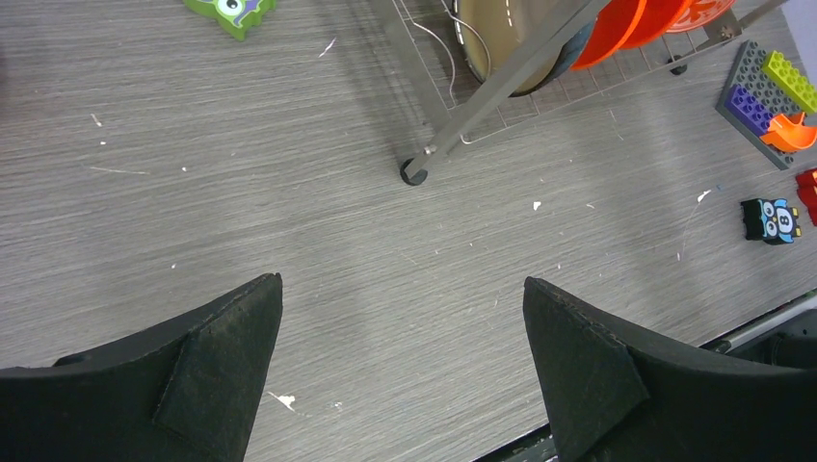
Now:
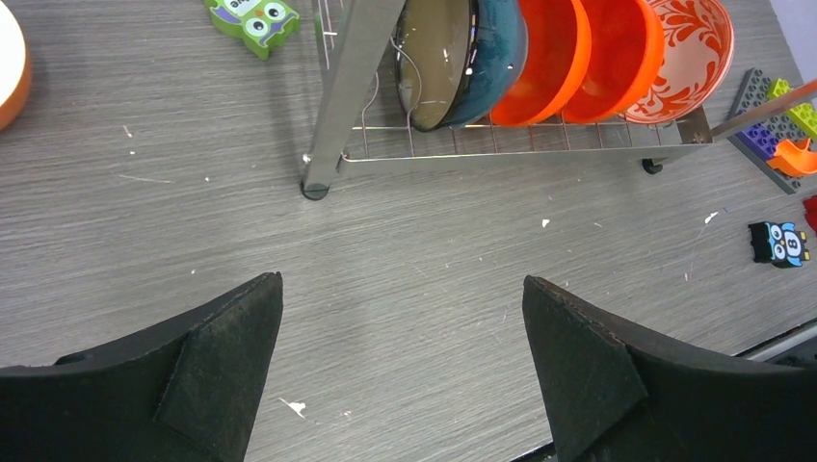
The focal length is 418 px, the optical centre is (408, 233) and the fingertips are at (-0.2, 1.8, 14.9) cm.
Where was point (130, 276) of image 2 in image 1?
[107, 273]
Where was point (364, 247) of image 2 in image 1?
[351, 236]
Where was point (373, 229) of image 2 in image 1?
[360, 216]
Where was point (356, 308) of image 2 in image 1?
[345, 298]
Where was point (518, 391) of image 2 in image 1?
[511, 376]
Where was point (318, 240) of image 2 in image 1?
[303, 229]
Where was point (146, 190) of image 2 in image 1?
[120, 182]
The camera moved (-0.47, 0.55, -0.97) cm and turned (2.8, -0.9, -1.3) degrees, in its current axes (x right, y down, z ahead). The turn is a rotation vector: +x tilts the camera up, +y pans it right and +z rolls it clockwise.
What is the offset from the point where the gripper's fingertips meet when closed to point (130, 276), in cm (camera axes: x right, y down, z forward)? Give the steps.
Same point in image 1: (107, 273)
Lens distortion: small
Without the rotation = (107, 273) rotated by (-2.8, 0.9, 1.3) degrees = (114, 286)
Disparity in x = 114 - 130 = -16 px
Pixels from centre = 114 - 408 = -294 px
Depth = (focal length * move right - pixels from centre * move ahead) / disparity = (418 * (-0.47) - (-294) * (-0.97)) / (-16) = (-196.46 - 285.18) / (-16) = -481.64 / (-16) = 30.1 cm
Right of the camera: about -20.3 cm
Down from the camera: about 3.1 cm
Offset = (right, down, depth) - fingertips = (-20.3, 3.1, 30.1) - (-0.2, 1.8, 14.9) = (-20.1, 1.3, 15.2) cm
Is that point where the fingertips would close? no
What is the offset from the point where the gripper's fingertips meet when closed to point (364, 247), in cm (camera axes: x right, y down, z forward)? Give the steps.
Same point in image 1: (351, 236)
Lens distortion: small
Without the rotation = (351, 236) rotated by (-2.8, 0.9, 1.3) degrees = (357, 255)
Disparity in y = 255 - 247 = 8 px, too small to triangulate
Depth by eye: about 35.1 cm
Right of the camera = (x - centre x) * depth / focal length = (364 - 408) * 35.1 / 418 = -3.7 cm
Down from the camera = (y - centre y) * depth / focal length = (247 - 233) * 35.1 / 418 = 1.2 cm
Offset = (right, down, depth) - fingertips = (-3.7, 1.2, 35.1) - (-0.2, 1.8, 14.9) = (-3.5, -0.6, 20.2) cm
Is that point where the fingertips would close? no
